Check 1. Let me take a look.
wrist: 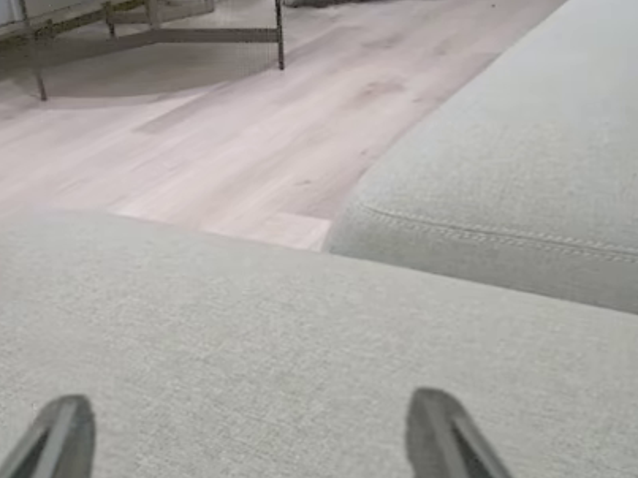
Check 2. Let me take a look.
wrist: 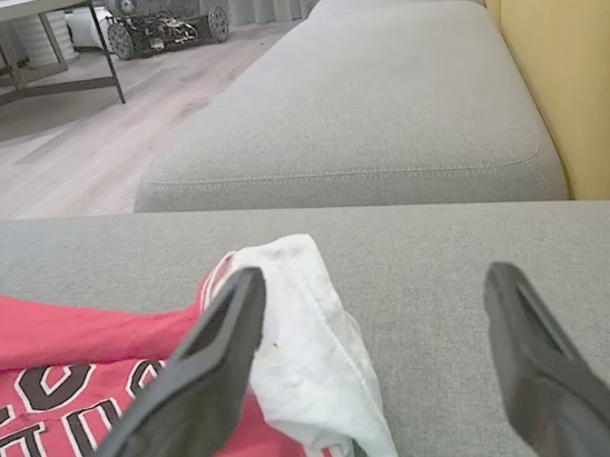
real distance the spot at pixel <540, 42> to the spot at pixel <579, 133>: 0.28 m
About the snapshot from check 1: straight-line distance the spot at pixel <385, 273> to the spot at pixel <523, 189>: 0.19 m
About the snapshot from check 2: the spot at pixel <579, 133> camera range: 0.62 m
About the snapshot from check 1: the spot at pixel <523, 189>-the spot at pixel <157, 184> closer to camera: the spot at pixel <523, 189>
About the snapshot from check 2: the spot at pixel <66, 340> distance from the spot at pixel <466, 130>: 0.52 m
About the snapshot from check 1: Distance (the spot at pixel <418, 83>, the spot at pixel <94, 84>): 0.98 m
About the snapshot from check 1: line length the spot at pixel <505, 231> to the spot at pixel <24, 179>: 1.38 m
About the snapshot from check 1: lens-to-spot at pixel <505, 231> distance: 0.60 m
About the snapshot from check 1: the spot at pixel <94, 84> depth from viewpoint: 2.43 m
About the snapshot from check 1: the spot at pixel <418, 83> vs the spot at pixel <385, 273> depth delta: 1.77 m
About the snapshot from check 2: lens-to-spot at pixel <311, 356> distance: 0.25 m
